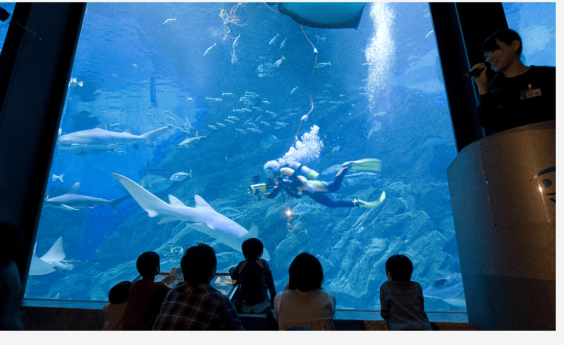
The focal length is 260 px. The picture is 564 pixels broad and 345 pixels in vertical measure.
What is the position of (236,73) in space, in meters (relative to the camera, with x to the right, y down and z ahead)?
(-2.88, -6.33, 16.33)

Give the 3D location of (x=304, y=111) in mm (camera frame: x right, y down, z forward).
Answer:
(1434, -3818, 16188)

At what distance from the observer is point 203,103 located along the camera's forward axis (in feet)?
57.4

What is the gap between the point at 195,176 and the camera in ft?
46.7

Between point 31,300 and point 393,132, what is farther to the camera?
point 393,132

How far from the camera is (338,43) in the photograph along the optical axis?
13336mm

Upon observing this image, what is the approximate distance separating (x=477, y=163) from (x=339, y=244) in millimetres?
10966

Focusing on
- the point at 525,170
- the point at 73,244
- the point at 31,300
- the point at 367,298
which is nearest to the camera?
the point at 525,170

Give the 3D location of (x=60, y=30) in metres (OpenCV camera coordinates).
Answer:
(-2.17, -1.38, 2.51)

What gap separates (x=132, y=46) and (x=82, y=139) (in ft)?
33.1

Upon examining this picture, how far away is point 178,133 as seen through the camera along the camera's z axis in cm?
1894

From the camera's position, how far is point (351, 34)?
43.1ft

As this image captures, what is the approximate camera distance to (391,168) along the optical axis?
46.8 feet

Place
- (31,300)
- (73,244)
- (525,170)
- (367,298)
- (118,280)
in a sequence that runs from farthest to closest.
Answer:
1. (73,244)
2. (118,280)
3. (367,298)
4. (31,300)
5. (525,170)

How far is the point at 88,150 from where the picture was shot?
6441mm

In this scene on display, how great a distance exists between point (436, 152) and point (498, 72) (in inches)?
592

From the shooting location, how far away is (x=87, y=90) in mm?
15312

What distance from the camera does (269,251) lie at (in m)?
10.9

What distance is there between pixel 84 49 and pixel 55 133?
14370mm

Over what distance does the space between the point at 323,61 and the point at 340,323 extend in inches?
561

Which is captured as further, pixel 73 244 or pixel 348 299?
pixel 73 244

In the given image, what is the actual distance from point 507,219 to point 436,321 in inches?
33.8
